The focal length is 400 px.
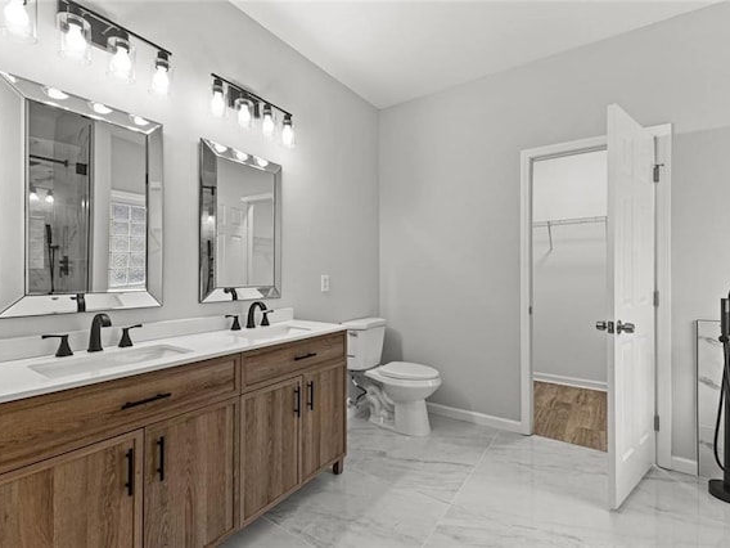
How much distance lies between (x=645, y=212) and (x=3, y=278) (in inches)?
120

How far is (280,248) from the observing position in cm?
254

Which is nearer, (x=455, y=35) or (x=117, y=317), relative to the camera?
(x=117, y=317)

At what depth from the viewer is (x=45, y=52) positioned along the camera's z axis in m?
1.52

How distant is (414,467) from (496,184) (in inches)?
81.3

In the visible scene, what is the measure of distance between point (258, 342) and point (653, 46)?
2852 mm

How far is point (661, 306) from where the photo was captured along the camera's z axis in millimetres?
2373

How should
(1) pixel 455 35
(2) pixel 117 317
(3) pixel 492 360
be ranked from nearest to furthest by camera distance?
(2) pixel 117 317, (1) pixel 455 35, (3) pixel 492 360

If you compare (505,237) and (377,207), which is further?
(377,207)

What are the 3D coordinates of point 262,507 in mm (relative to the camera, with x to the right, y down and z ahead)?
(-454, 1036, 1761)

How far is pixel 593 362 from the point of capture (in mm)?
3980

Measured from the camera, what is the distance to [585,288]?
405cm

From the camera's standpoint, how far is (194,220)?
6.73 ft

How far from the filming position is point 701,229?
2.27 meters

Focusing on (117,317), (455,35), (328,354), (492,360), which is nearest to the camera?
(117,317)

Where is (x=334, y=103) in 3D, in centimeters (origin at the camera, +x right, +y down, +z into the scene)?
(-23, -131, 305)

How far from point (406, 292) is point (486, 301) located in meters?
0.70

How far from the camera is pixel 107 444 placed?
48.8 inches

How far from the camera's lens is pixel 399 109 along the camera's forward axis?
11.4 feet

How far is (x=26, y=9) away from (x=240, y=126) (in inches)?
39.6

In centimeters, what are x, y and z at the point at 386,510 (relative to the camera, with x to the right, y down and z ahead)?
(11, 117, 197)

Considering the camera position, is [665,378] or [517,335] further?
[517,335]

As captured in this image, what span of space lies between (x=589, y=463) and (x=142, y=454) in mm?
2476
